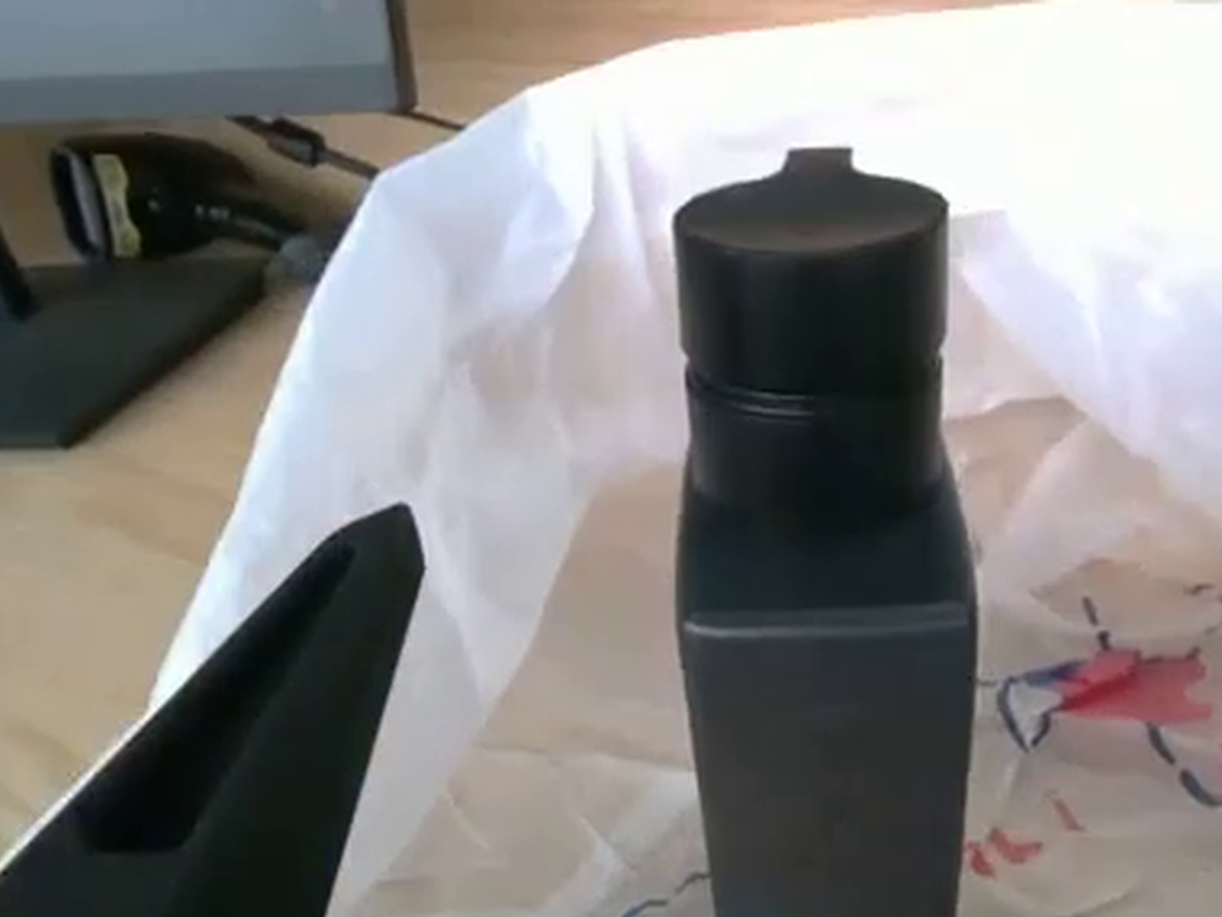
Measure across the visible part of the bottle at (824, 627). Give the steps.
True size ≈ 3.2 cm
Edge pixels: (680, 627), (975, 627)
Size in pixels = 975 - 680 = 295 px
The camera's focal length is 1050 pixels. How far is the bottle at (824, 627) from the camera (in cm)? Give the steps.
Depth = focal length × true size / size in pixels = 1050 × 3.2 / 295 = 11.4 cm
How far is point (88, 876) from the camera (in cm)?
7.1
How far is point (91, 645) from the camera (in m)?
0.29
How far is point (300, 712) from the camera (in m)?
0.09
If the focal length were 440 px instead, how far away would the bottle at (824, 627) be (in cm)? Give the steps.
Depth = focal length × true size / size in pixels = 440 × 3.2 / 295 = 4.8 cm
